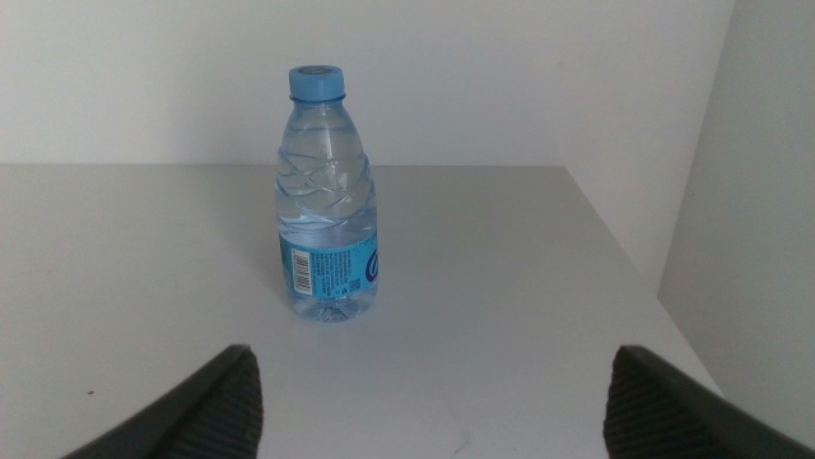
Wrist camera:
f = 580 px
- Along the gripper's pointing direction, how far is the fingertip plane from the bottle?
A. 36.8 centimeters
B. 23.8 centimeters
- B
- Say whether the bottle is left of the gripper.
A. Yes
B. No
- A
